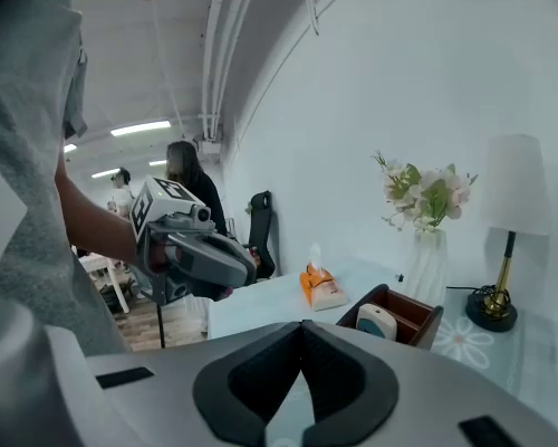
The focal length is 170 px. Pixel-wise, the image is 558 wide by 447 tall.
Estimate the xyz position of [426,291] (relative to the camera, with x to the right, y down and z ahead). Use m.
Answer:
(0.208, 0.094, 0.172)

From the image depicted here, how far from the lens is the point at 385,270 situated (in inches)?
19.82

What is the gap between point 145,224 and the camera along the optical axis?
17.4 centimetres

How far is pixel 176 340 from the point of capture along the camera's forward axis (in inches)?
47.15

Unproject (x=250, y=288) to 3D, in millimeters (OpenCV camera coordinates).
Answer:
(-97, 214, 531)

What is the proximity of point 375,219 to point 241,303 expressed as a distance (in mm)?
550

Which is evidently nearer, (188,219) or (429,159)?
(188,219)

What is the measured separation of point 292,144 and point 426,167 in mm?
910

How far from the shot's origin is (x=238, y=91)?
259.8 cm

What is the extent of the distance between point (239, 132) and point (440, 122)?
2.949 m

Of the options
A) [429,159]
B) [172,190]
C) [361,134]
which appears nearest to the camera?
[172,190]

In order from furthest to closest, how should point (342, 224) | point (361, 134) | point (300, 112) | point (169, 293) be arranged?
point (300, 112), point (342, 224), point (361, 134), point (169, 293)

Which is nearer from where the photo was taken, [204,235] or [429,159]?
[204,235]

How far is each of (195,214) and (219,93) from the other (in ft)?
9.463

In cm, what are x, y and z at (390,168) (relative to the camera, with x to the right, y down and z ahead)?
(13.5, -7.2, 17.8)

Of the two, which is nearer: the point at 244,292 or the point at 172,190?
the point at 172,190

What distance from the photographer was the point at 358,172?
627 mm

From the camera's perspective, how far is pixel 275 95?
1.308 meters

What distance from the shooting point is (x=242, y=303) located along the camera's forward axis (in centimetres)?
44.6

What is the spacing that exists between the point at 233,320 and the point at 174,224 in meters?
0.298

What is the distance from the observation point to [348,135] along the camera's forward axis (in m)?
0.647

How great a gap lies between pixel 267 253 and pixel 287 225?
391mm

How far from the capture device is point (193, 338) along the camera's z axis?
1233 mm
